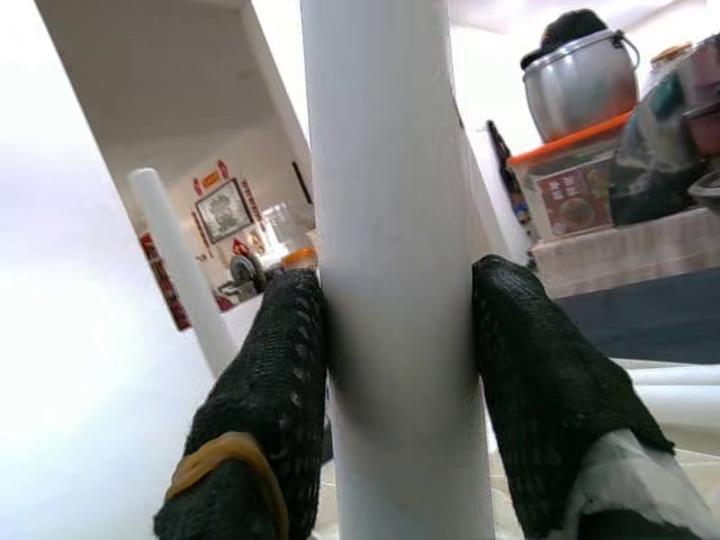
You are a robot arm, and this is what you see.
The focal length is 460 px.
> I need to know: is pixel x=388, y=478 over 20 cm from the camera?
Nope
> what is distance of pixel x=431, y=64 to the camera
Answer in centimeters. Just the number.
8
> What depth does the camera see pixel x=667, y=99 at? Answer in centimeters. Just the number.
84
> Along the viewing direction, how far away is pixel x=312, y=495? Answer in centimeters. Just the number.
6
